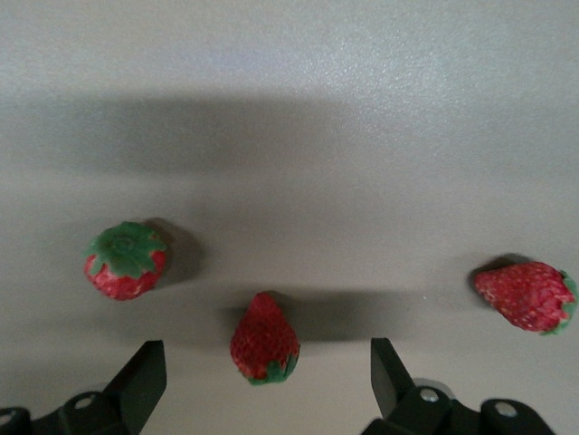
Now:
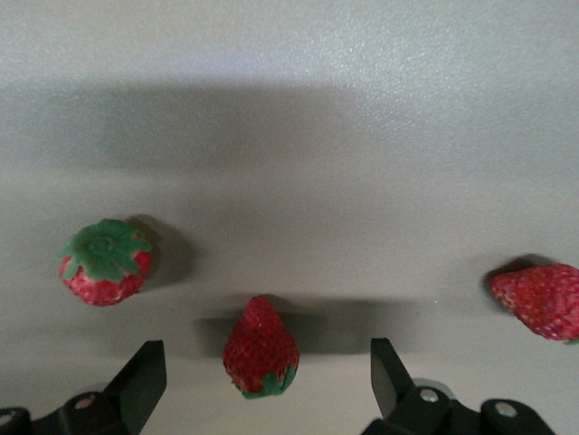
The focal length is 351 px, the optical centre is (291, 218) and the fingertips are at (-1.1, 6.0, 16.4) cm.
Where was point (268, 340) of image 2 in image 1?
[272, 331]
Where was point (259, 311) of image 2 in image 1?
[263, 306]
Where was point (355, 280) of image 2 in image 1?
[350, 277]
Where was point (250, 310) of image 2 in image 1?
[255, 305]
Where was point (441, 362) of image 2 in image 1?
[431, 353]
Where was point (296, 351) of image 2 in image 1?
[296, 342]
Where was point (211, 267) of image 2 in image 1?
[219, 265]
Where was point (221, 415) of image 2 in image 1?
[229, 400]
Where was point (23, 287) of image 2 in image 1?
[47, 284]
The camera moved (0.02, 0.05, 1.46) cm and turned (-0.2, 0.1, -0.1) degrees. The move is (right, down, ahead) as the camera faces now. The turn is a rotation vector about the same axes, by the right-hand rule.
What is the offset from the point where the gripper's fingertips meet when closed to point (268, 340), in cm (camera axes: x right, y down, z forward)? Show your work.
Same point in image 1: (272, 331)
Lens distortion: small
Without the rotation = (272, 331) rotated by (0.2, -0.1, 0.1) degrees = (271, 330)
Shift in y = 330 - 340 = -10 px
Pixels from centre = 330 - 218 = 112 px
Depth = (focal length × move down - pixels from centre × move ahead) / shift = (351 × 0.05 - 112 × 1.46) / (-10) = (17.55 - 163.52) / (-10) = -145.97 / (-10) = 14.6 cm
Right of the camera = (x - centre x) × depth / focal length = (268 - 291) × 14.6 / 351 = -1.0 cm
Down from the camera = (y - centre y) × depth / focal length = (340 - 218) × 14.6 / 351 = 5.1 cm
From the fingertips = (right, down, depth) - fingertips = (-1.0, 5.1, 14.6) - (-1.1, 6.0, 16.4) = (0.1, -0.9, -1.8) cm
Between the fingers? maybe
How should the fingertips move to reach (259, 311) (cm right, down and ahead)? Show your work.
Same point in image 1: (263, 306)
Lens distortion: small
Without the rotation = (263, 306) rotated by (0.2, -0.1, 0.1) degrees = (262, 305)
Shift in y = 305 - 311 = -6 px, too small to triangulate
Depth by eye ≈ 14.5 cm
Right of the camera = (x - centre x) × depth / focal length = (259 - 291) × 14.5 / 351 = -1.3 cm
Down from the camera = (y - centre y) × depth / focal length = (311 - 218) × 14.5 / 351 = 3.8 cm
From the fingertips = (right, down, depth) - fingertips = (-1.3, 3.8, 14.5) - (-1.1, 6.0, 16.4) = (-0.2, -2.2, -1.9) cm
Between the fingers? no
